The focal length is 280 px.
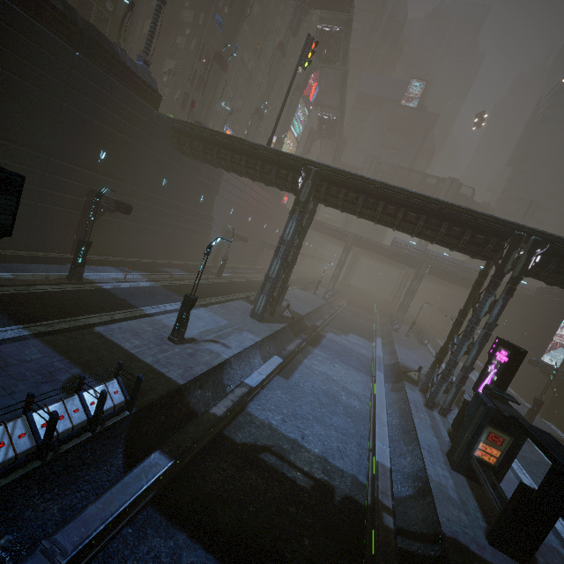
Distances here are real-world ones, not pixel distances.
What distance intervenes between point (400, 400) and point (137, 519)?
16.8m

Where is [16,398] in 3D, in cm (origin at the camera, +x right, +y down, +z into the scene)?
(-725, 319, 770)

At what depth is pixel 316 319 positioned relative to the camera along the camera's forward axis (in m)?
33.8

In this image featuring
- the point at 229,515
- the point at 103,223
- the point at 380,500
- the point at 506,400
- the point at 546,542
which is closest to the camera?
the point at 229,515

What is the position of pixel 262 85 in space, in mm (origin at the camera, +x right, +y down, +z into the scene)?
(-3494, -34704, 49688)

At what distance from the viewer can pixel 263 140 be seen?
5453 cm

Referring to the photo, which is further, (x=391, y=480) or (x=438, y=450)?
(x=438, y=450)

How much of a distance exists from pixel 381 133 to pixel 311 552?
84.9 metres

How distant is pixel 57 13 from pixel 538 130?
289ft

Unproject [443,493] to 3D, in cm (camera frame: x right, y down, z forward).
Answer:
(620, 810, 1082)

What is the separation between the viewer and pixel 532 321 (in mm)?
35719

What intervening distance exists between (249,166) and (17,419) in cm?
1951

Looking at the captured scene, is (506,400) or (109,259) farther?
(109,259)

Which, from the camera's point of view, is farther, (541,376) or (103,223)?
(541,376)

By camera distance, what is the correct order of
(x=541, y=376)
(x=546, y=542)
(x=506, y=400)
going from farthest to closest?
(x=541, y=376)
(x=506, y=400)
(x=546, y=542)

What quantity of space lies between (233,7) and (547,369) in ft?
155

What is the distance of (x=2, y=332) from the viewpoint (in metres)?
9.91

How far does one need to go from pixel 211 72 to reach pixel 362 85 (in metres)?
63.8

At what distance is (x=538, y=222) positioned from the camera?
212 feet

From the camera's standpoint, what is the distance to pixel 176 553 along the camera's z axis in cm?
670

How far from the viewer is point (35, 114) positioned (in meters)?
15.4

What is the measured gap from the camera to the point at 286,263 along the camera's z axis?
22016 millimetres

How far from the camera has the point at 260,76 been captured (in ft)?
159
